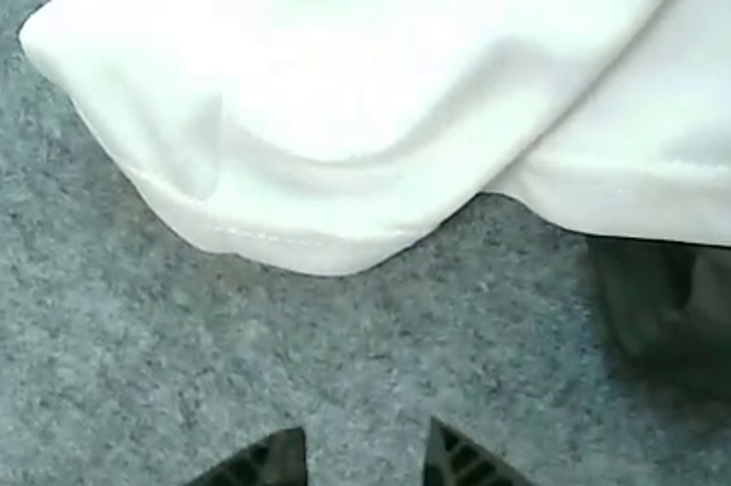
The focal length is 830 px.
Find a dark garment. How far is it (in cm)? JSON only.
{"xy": [698, 315], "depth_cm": 18.3}
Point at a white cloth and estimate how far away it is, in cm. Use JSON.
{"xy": [313, 57], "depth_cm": 17.0}
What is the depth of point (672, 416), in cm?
19.9
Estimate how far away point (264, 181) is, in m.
0.181
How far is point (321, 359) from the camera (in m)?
0.209
